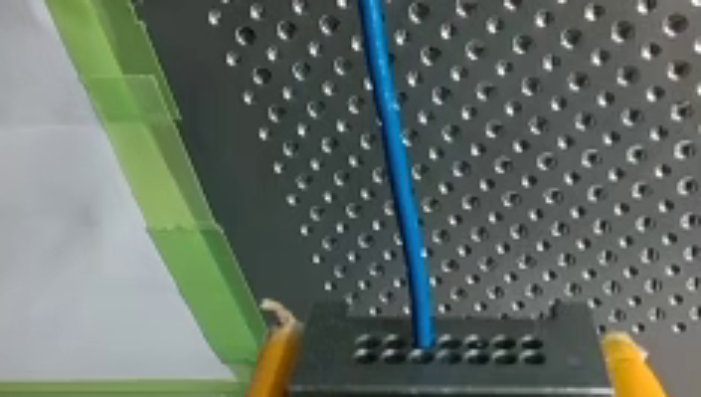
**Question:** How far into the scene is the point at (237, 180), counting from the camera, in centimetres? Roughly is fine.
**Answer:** 46

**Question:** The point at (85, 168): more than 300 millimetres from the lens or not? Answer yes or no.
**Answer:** Yes

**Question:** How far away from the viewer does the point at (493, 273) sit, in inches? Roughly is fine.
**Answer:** 18

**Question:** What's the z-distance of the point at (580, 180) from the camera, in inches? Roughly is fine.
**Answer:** 16

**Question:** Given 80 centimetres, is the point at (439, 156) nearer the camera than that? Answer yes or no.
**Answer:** Yes

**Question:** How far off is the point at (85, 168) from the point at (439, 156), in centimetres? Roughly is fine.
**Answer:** 19

